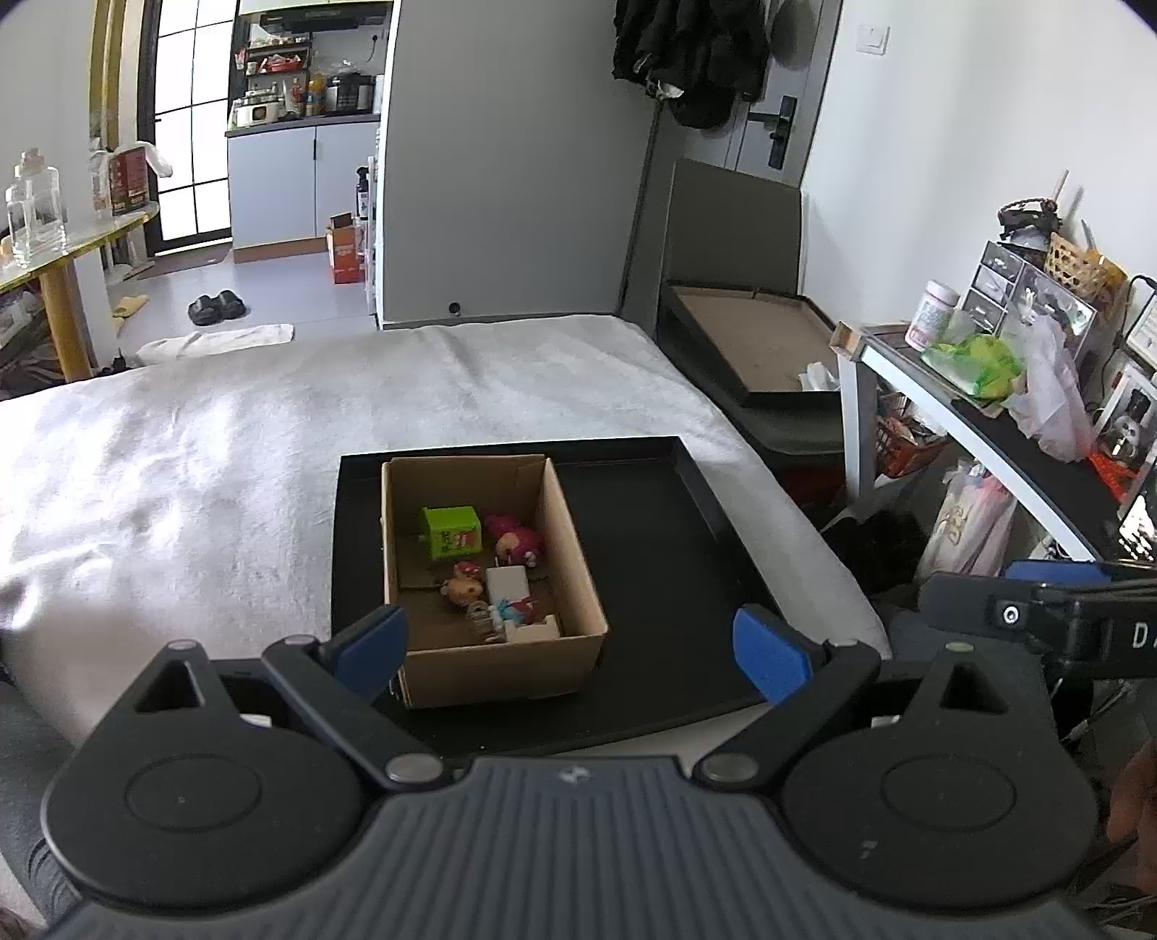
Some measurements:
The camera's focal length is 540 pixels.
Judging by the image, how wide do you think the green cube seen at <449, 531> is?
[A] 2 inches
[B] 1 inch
[A]
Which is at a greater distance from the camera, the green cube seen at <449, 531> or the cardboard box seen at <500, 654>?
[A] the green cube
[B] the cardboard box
[A]
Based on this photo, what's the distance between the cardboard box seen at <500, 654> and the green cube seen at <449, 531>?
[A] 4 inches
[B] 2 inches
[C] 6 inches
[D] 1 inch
[C]
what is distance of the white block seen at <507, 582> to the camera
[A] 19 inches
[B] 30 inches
[A]
